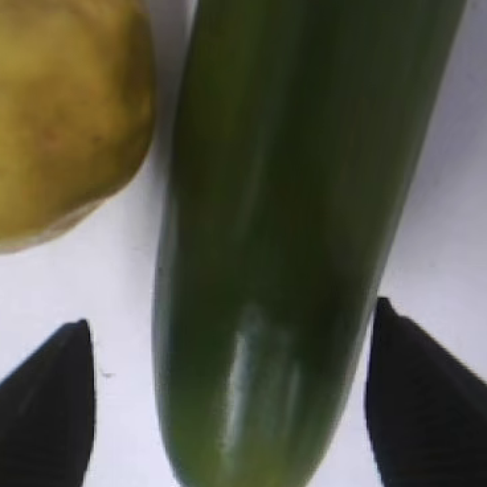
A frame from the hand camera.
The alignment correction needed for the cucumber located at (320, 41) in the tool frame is 1.5 cm to the right and 5.6 cm up.
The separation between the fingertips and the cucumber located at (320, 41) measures 5.9 cm.
